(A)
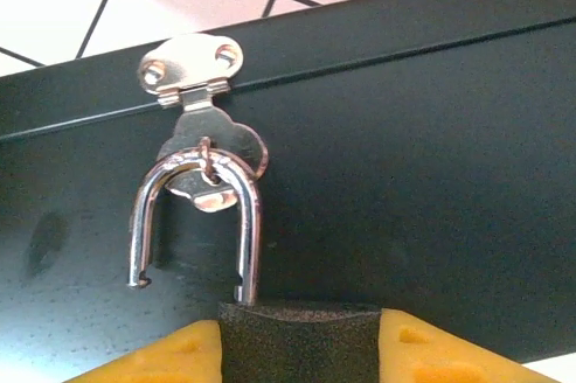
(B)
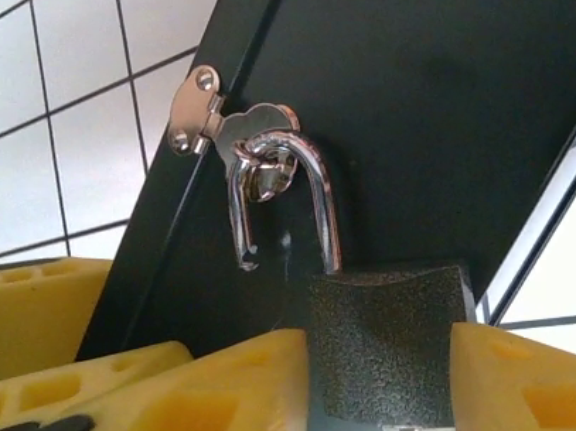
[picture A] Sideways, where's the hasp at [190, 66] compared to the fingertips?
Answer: Best guess: 0.9 inches to the left.
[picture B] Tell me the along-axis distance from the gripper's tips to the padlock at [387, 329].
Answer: Around 0.3 inches to go.
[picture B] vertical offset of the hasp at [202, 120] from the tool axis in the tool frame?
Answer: The hasp at [202, 120] is 0.8 inches up.
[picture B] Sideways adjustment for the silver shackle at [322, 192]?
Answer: That's 0.4 inches to the left.
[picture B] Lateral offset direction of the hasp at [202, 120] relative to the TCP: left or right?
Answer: Should be left.
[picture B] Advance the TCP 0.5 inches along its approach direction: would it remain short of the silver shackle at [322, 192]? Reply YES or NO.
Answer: YES
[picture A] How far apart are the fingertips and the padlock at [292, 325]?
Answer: Looks like 0.6 inches.
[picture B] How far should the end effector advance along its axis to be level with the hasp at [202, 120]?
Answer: Close to 2.0 inches.
